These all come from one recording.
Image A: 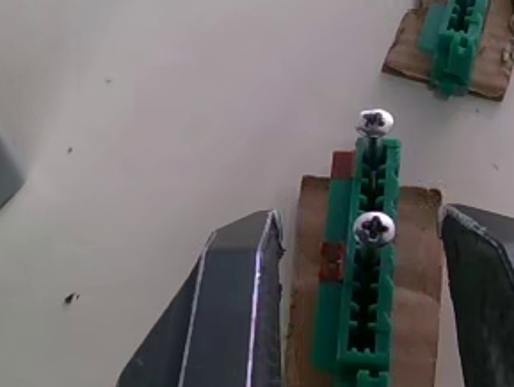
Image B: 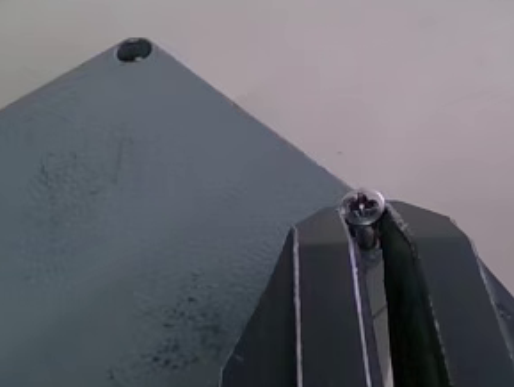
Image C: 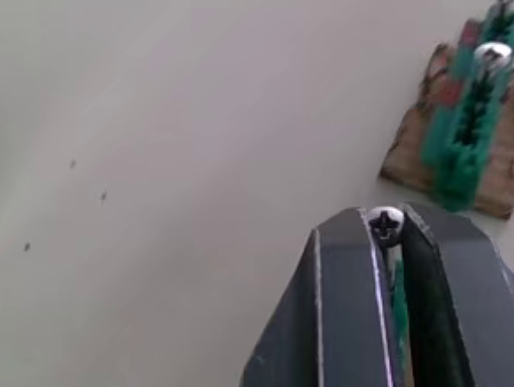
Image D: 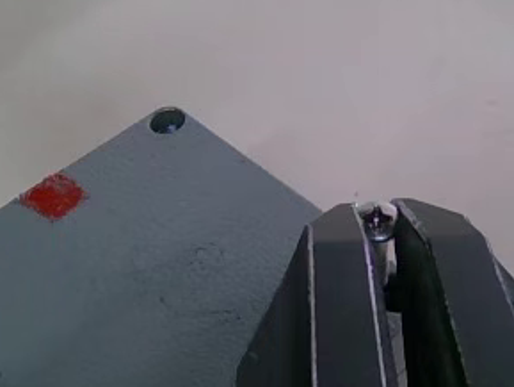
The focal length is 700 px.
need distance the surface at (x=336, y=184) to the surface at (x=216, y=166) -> Around 3 inches.
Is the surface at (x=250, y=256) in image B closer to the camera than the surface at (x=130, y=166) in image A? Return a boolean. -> True
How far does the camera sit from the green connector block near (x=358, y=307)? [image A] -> Around 4 inches.
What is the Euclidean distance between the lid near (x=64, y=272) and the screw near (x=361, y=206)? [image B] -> Around 2 inches.
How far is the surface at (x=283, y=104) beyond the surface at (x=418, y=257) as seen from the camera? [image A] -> Around 1 inch.
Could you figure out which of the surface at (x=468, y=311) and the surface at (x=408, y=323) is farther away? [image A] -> The surface at (x=408, y=323).
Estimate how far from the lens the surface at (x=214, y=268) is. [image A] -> Around 3 inches.
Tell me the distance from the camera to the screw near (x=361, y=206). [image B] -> Around 4 inches.
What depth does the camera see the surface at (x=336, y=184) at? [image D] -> Around 8 inches.
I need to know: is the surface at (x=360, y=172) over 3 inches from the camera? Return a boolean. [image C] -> True
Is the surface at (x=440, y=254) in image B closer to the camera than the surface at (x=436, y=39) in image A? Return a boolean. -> True
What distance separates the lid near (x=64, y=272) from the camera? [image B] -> Around 4 inches.
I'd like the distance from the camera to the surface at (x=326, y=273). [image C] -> Around 3 inches.
